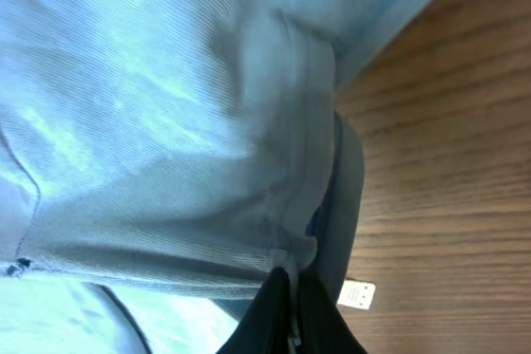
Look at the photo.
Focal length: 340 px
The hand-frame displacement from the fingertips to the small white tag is 4.0 centimeters right, 8.9 centimeters down and 8.8 centimeters forward.
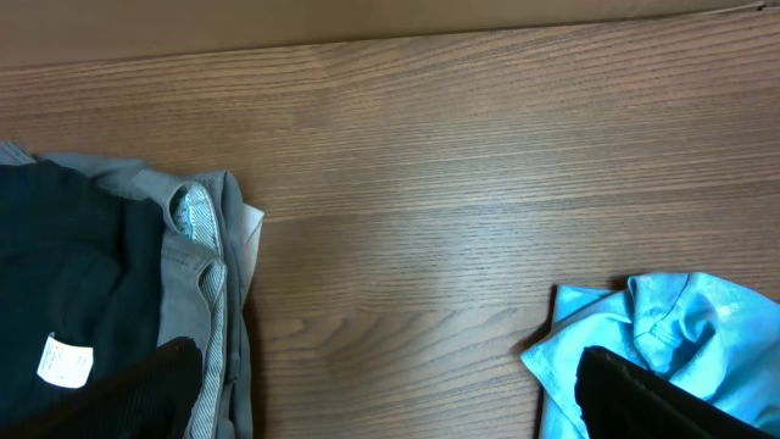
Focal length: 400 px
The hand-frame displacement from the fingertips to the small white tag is 20.7 centimeters left, 11.8 centimeters down and 11.4 centimeters forward.
